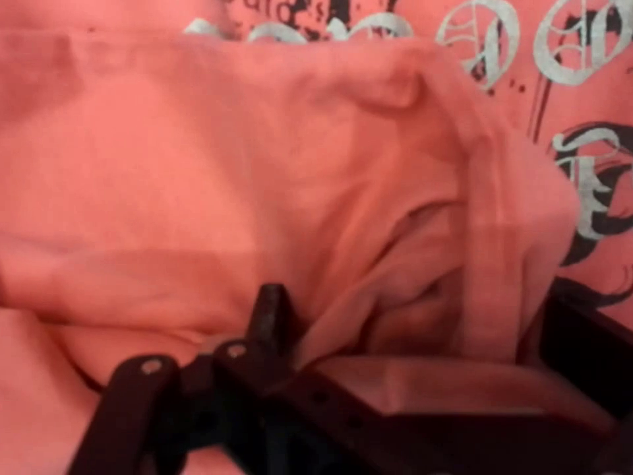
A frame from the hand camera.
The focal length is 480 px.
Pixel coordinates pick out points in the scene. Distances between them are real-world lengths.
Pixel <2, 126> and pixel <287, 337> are 4.2 inches apart.
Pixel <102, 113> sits 5.7 inches from the camera.
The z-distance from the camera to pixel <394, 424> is 3.3 inches.
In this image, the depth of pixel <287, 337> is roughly 5.9 inches.
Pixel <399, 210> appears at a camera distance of 5.3 inches.
